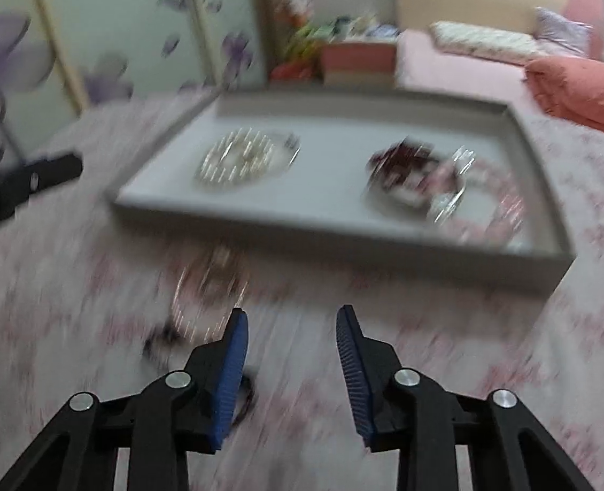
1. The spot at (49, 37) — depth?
23.4 inches
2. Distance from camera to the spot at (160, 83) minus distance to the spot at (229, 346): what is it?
42.6 inches
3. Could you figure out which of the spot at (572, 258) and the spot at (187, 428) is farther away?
the spot at (572, 258)
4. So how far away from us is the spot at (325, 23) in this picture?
73.1 inches
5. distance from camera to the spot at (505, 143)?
10.2 inches
